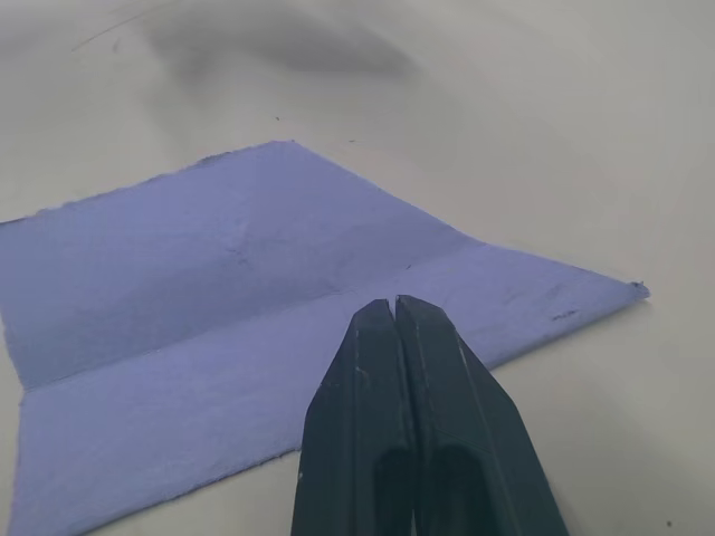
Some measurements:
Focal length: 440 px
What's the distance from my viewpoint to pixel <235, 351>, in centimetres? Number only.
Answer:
10.6
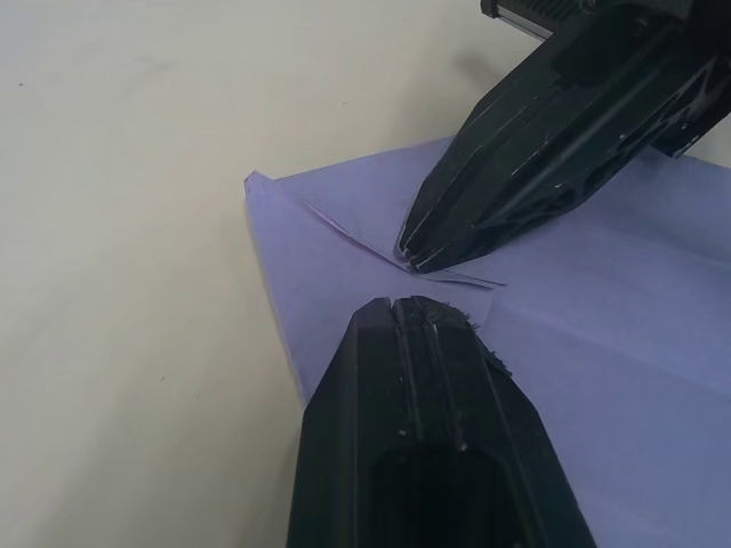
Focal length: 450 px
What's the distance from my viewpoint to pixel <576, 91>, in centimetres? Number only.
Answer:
9.3
